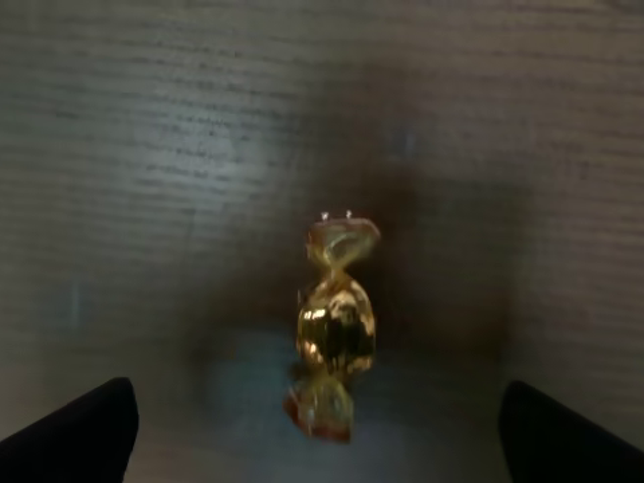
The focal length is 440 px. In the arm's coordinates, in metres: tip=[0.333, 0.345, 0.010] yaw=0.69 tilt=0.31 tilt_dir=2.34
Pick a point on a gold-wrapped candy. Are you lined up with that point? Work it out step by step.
Gold-wrapped candy: at (337, 319)
Where the gripper would land: (324, 364)
Gap right in the image ≈ 0.002 m
Gap up in the image ≈ 0.012 m
Image right, in the arm's axes = (cos(yaw), sin(yaw)) = (cos(0.69), sin(0.69)) = (0.771, 0.637)
Image up, in the arm's axes = (-sin(yaw), cos(yaw)) = (-0.637, 0.771)
Move = gap right * image right + gap up * image up = 0.002 * (0.771, 0.637) + 0.012 * (-0.637, 0.771) = (-0.006, 0.011) m
Goal = tip + move = (0.333, 0.345) + (-0.006, 0.011) = (0.327, 0.356) m
Length of the move = sqrt((-0.006)^2 + 0.011^2) = 0.013 m
Lined up (within 0.02 m)? 0.013 < 0.02, so yes
